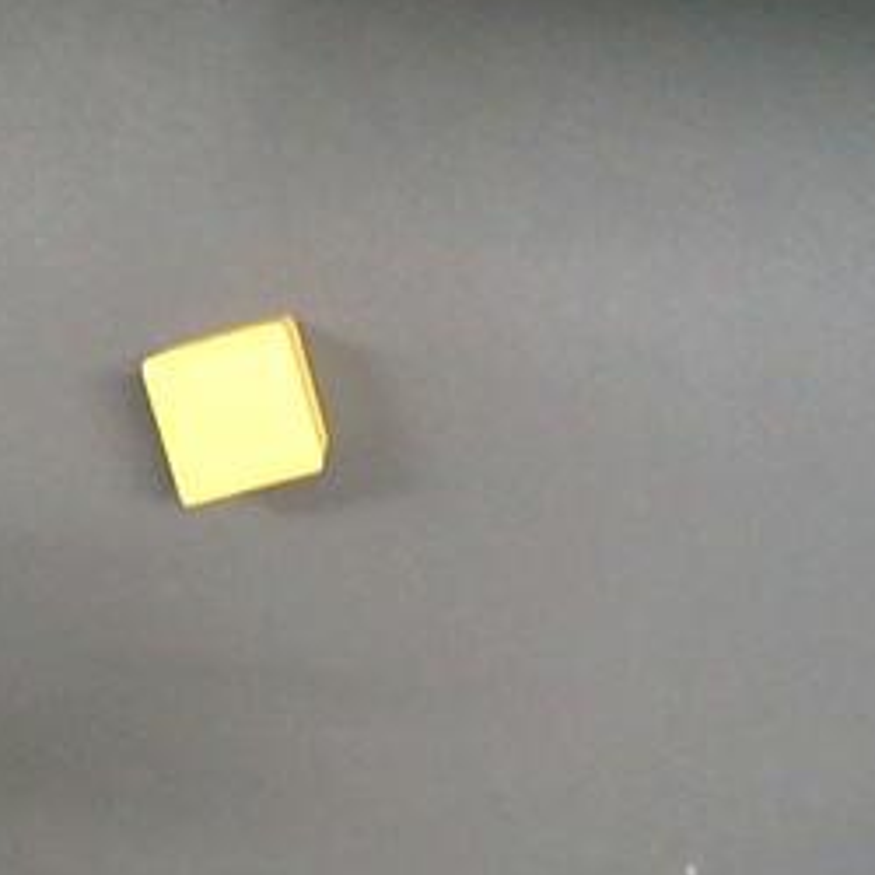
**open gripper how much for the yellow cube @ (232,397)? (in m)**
That'd be about 0.051 m.

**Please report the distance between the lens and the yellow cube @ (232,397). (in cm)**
Approximately 44.0 cm.

